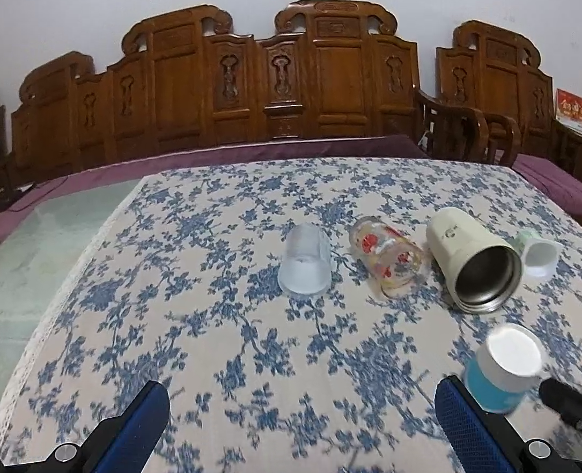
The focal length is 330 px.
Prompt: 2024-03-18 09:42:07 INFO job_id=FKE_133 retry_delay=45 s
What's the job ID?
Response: It's FKE_133

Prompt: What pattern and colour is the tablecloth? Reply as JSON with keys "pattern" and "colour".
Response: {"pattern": "floral", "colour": "blue and white"}

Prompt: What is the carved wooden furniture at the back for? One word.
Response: Sitting

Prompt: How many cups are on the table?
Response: Five cups

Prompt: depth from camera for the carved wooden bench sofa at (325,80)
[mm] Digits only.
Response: 1305

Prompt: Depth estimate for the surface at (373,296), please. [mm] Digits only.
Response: 366

